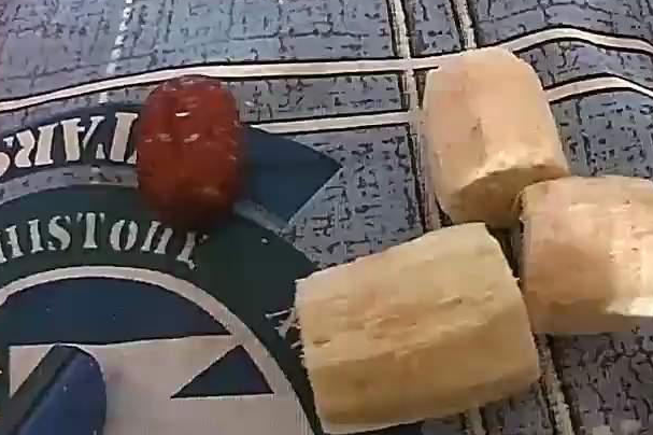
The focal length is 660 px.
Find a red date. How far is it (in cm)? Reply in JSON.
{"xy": [186, 130], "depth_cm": 12.2}
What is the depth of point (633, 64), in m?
0.149
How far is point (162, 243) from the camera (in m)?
0.125
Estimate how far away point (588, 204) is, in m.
0.105
